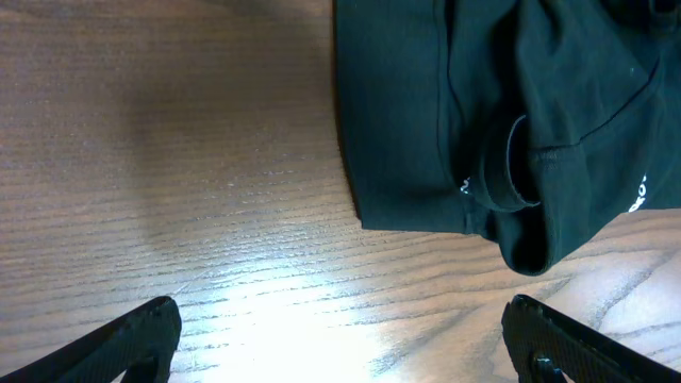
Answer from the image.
Prompt: After spinning the image half a turn, is the black fabric at (x=509, y=96) on the left-hand side? Format: JSON
Response: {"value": "yes"}

Prompt: Was the camera aimed too far left to have the black fabric at (x=509, y=96) centred? Format: JSON
Response: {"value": "yes"}

Prompt: Within the frame, could more equal-width items be lined up side by side to the left of the white logo at (x=642, y=187) than to its right? Format: JSON
Response: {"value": "yes"}

